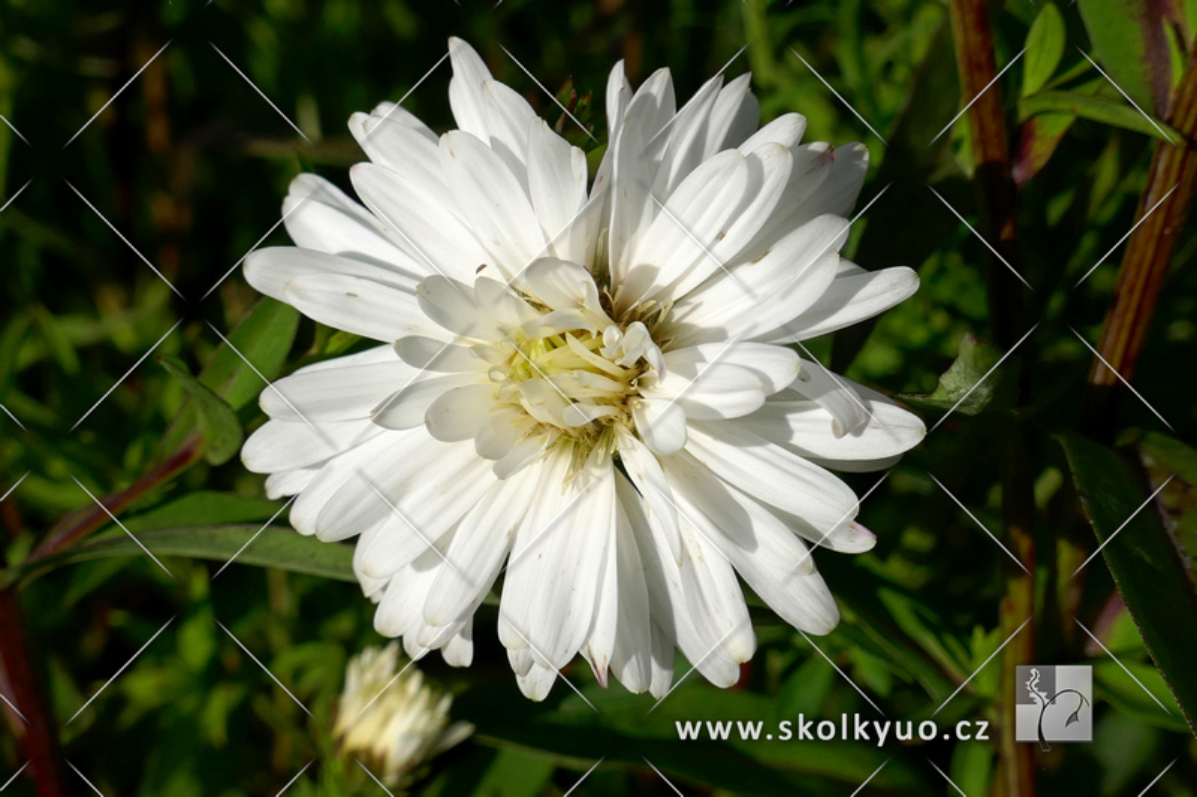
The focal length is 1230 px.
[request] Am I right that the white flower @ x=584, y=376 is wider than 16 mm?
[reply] yes
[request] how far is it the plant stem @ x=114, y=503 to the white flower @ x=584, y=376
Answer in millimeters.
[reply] Around 38 mm.
